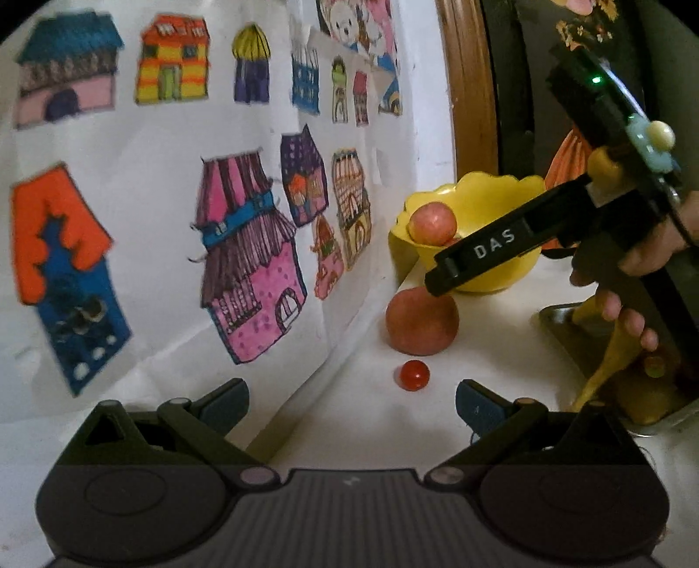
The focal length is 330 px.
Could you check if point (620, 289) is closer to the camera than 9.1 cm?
nope
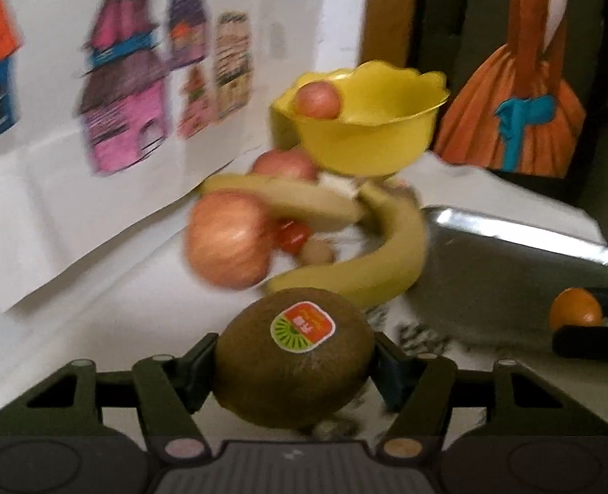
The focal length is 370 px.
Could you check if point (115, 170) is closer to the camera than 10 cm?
nope
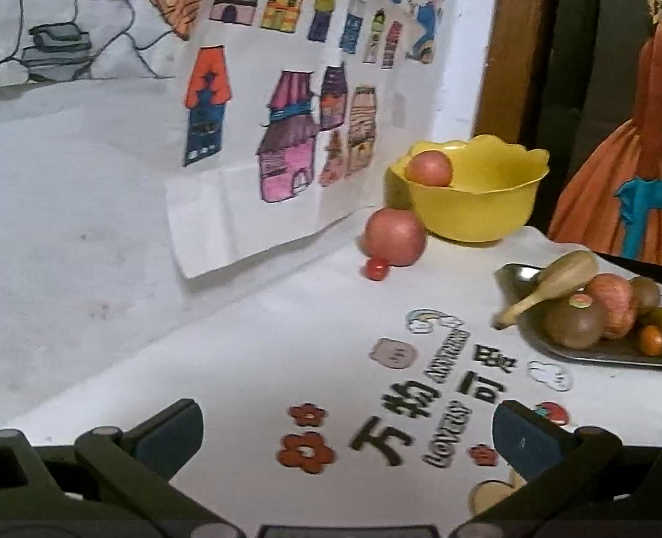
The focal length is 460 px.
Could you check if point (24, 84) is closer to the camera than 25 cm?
yep
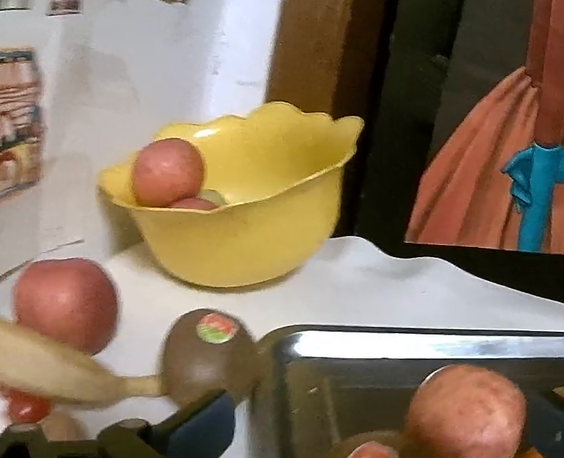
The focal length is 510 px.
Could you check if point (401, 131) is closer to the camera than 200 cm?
yep
